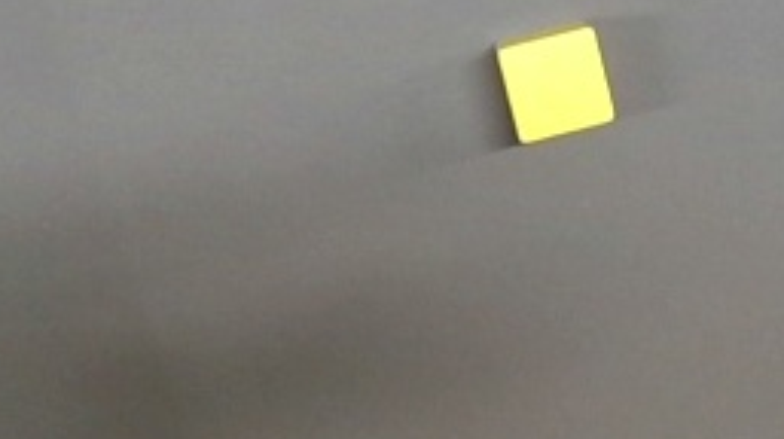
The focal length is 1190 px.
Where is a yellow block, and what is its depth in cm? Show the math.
Pixel: (556, 74)
Edge pixels: (543, 33), (568, 131)
Size in the image = sqrt((568 - 543)^2 + (131 - 33)^2) = 101 px
Real size ≈ 5.2 cm
Distance from the camera = focal length * real size / size in the image = 1190 * 5.2 / 101 = 61.3 cm
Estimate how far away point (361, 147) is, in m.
0.654
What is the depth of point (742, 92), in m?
0.649
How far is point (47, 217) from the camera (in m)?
0.661
